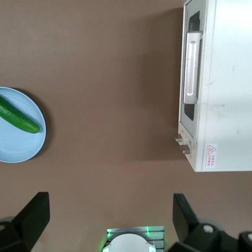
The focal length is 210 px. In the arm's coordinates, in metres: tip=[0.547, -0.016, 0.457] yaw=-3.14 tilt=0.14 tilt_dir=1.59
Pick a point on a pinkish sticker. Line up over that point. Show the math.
Pinkish sticker: pixel (211, 155)
Where the gripper would land: (125, 97)
Offset right in the image: about 0.177 m
Offset up in the image: about -0.089 m
Image right, in the arm's axes = (cos(yaw), sin(yaw)) = (cos(-3.14), sin(-3.14)) = (-1.000, -0.002)
Image up, in the arm's axes = (-sin(yaw), cos(yaw)) = (0.002, -1.000)
Move = offset right * image right + offset up * image up = 0.177 * (-1.000, -0.002) + (-0.089) * (0.002, -1.000) = (-0.177, 0.089) m
Goal = tip + move = (0.547, -0.016) + (-0.177, 0.089) = (0.370, 0.073) m
Length of the move = sqrt((-0.177)^2 + 0.089^2) = 0.198 m
Lined up before the move (within 0.02 m)? 0.198 >= 0.02, so no
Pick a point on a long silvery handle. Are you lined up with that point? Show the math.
Long silvery handle: pixel (191, 66)
Where the gripper would land: (125, 97)
Offset right in the image: about 0.129 m
Offset up in the image: about 0.087 m
Image right, in the arm's axes = (cos(yaw), sin(yaw)) = (cos(-3.14), sin(-3.14)) = (-1.000, -0.002)
Image up, in the arm's axes = (-sin(yaw), cos(yaw)) = (0.002, -1.000)
Move = offset right * image right + offset up * image up = 0.129 * (-1.000, -0.002) + 0.087 * (0.002, -1.000) = (-0.129, -0.087) m
Goal = tip + move = (0.547, -0.016) + (-0.129, -0.087) = (0.418, -0.103) m
Length of the move = sqrt((-0.129)^2 + (-0.087)^2) = 0.156 m
Lined up (within 0.02 m)? 0.156 >= 0.02, so no
